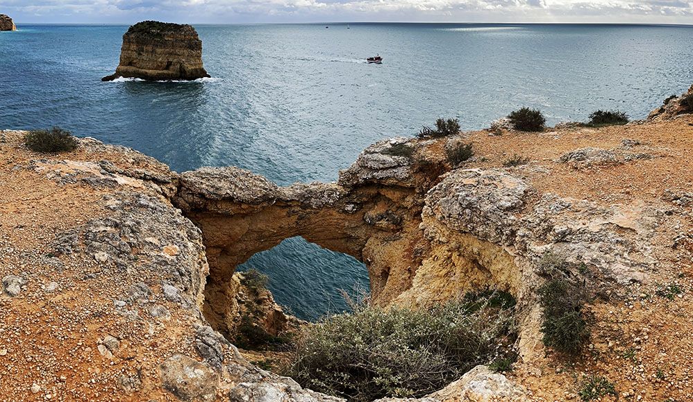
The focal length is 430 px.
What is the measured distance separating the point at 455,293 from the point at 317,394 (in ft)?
25.4

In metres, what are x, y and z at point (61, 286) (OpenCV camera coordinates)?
(-6.27, 1.88, 9.47)

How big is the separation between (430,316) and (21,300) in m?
9.39

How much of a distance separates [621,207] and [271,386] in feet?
36.1

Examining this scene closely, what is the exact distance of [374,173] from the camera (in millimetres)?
20829

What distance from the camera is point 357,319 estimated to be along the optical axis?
11388 millimetres

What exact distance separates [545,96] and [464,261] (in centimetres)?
5934

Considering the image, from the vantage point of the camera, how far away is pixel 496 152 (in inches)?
771

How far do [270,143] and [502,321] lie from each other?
4003cm

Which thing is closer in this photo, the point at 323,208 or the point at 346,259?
the point at 323,208

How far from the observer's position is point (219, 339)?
9474 millimetres

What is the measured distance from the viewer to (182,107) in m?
59.6

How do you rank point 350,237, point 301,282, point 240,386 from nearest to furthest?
1. point 240,386
2. point 350,237
3. point 301,282

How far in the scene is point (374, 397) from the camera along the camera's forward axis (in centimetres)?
996

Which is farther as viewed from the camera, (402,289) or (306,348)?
(402,289)

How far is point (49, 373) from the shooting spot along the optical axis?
7.85 m

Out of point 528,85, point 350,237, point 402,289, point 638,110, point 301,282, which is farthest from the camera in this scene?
point 528,85

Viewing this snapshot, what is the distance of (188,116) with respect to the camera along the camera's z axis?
5513 cm

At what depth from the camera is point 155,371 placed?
8.29 metres

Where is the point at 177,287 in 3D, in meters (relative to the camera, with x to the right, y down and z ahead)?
(-4.19, 2.15, 10.67)

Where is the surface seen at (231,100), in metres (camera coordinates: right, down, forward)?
(-17.58, -15.40, 65.83)

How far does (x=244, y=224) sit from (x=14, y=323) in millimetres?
13104

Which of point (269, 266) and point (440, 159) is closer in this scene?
point (440, 159)
